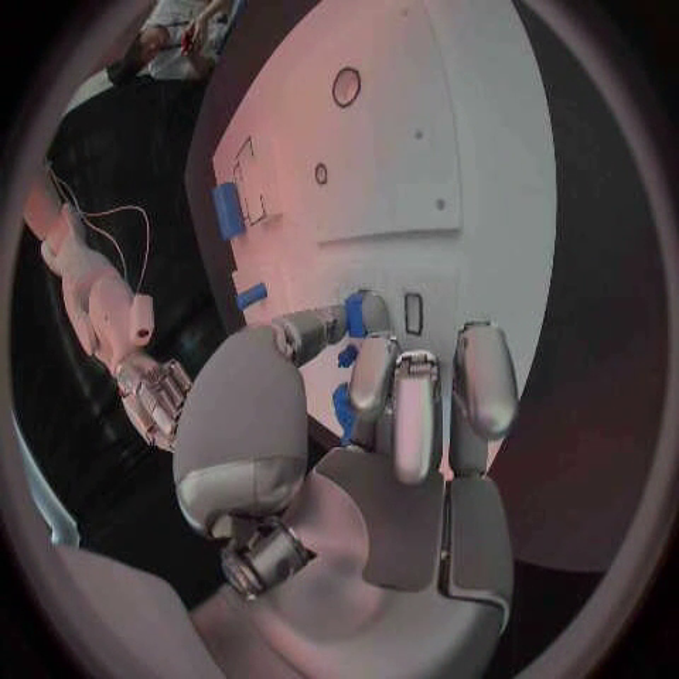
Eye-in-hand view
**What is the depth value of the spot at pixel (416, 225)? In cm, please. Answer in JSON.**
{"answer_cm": 9.4}

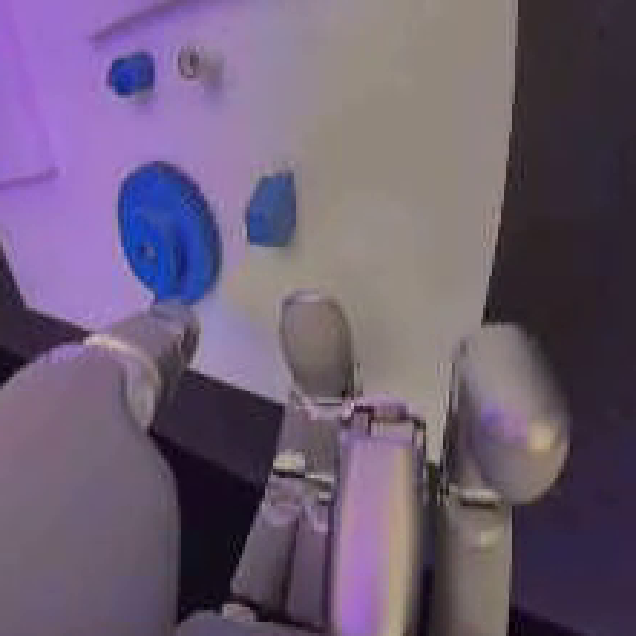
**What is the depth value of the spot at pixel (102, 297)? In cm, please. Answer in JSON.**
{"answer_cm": 25.1}

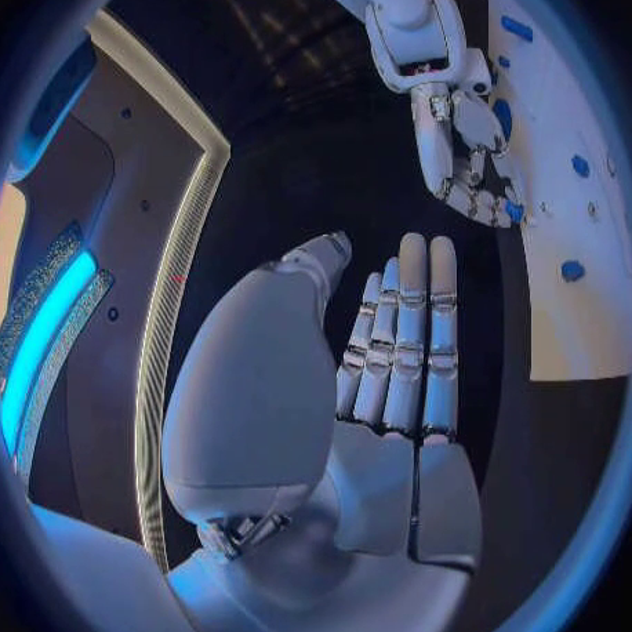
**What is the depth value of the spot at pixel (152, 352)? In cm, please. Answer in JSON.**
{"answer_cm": 80.9}

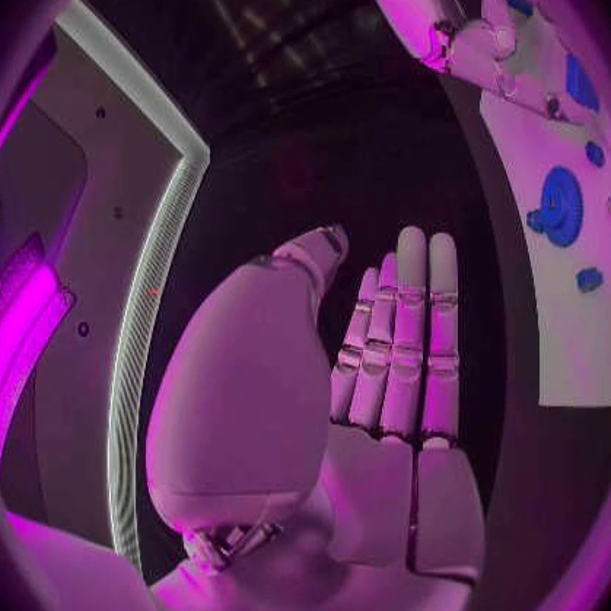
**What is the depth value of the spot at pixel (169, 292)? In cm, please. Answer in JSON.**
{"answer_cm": 93.4}

